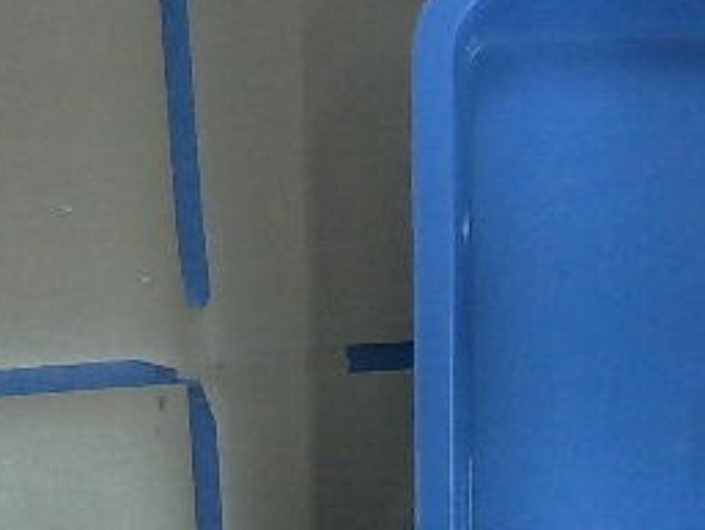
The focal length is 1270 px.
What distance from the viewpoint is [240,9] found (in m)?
0.484

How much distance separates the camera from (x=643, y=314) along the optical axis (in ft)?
1.607

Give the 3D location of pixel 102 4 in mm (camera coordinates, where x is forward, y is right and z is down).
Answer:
(480, -93, -96)

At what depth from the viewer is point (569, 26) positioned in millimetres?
487

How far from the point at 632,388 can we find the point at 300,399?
0.127 meters

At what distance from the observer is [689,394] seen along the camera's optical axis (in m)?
0.490

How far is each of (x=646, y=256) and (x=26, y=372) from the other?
0.781ft

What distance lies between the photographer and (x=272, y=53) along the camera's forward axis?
0.484 m

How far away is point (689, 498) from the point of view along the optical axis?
0.489 m

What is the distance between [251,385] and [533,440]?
11.0cm

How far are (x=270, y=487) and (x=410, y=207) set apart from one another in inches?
4.66

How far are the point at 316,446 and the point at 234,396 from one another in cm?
3.7

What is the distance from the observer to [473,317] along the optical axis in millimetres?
484

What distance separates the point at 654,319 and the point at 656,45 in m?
0.102

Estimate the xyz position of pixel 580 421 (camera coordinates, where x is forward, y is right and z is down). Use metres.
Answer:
(0.486, 0.087, 0.060)

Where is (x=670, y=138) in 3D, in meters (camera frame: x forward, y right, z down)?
(0.493, 0.119, -0.046)

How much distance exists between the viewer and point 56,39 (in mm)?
478

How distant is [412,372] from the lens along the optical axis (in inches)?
19.01
